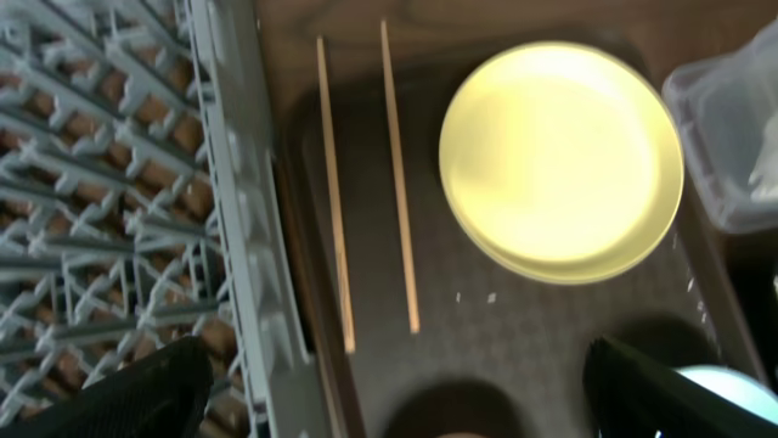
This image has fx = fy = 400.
How far should the hand move laterally to line up with the light blue bowl at (748, 388), in m? Count right as positive. -> 0.226
Estimate how much forward motion is left before the fingertips draw even with the light blue bowl at (748, 388). I need it in m. -> 0.106
